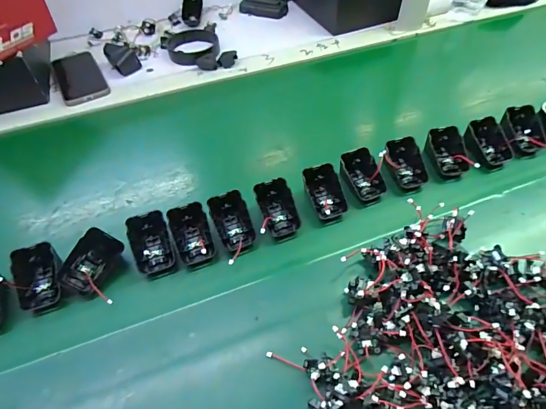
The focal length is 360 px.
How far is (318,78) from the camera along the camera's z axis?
880mm

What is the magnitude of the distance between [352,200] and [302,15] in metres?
0.53

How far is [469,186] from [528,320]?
0.654 feet

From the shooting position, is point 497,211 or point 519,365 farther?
point 497,211

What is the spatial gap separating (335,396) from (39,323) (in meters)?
0.32

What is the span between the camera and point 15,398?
0.34 metres

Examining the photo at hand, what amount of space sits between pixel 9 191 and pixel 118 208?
13.35 inches

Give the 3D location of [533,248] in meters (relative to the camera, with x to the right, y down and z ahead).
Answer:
(0.298, 0.050, 0.417)

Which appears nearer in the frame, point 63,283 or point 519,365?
point 519,365

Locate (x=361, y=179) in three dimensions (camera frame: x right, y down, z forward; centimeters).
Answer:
(11.8, -3.3, 48.9)

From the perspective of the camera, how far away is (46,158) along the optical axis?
0.66m

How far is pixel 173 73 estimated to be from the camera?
0.67 meters

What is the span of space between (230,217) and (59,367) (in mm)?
234

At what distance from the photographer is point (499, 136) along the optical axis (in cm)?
51.1

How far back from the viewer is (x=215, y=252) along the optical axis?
429mm

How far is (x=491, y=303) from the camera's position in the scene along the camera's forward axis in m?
0.37

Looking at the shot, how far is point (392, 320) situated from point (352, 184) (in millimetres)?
179

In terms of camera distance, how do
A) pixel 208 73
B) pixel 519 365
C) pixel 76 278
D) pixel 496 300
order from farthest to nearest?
1. pixel 208 73
2. pixel 76 278
3. pixel 496 300
4. pixel 519 365

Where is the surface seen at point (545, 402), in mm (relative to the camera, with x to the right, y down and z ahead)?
(235, 170, 314)

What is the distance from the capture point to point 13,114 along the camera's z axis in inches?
23.14

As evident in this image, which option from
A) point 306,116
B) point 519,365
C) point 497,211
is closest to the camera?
point 519,365

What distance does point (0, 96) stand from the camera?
1.981 feet

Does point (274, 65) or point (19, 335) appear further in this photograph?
point (274, 65)
